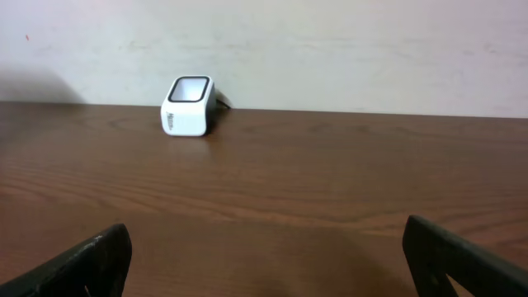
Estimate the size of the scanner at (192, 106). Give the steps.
Physical size ~ 10.3 cm
Edges: (162, 106), (215, 106)
Size in the image = 215 - 162 = 53 px
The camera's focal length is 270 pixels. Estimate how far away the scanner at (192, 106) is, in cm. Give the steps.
Distance = focal length * physical size / size in the image = 270 * 10.3 / 53 = 52.5 cm
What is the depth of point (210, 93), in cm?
51.8
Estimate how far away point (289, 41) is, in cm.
53.0
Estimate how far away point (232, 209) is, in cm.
34.1
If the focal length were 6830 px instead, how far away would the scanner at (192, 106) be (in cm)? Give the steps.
Distance = focal length * physical size / size in the image = 6830 * 10.3 / 53 = 1327.3 cm
